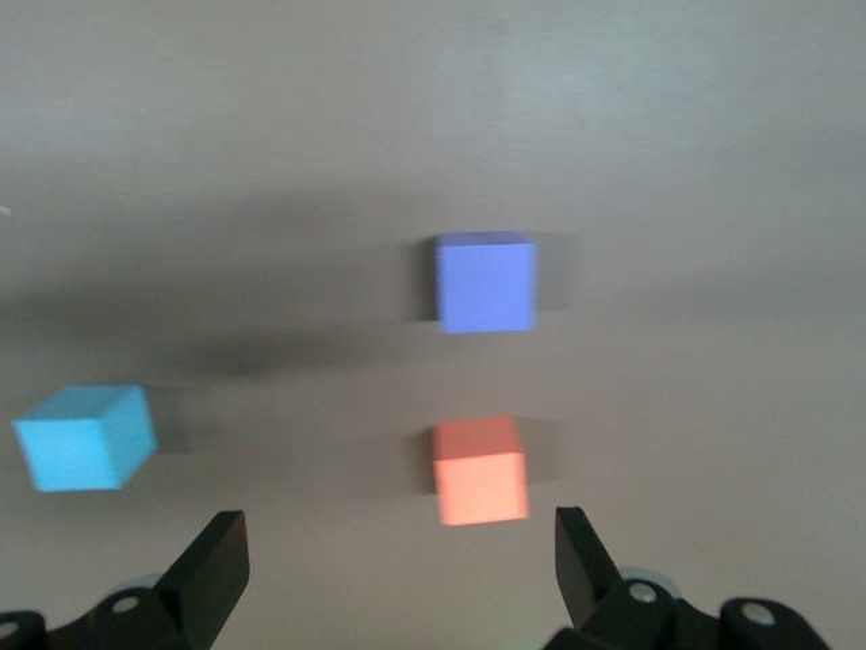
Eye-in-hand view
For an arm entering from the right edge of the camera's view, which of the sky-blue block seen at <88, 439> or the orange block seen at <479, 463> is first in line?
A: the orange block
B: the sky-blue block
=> A: the orange block
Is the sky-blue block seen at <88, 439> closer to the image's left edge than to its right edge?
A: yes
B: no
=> A: yes
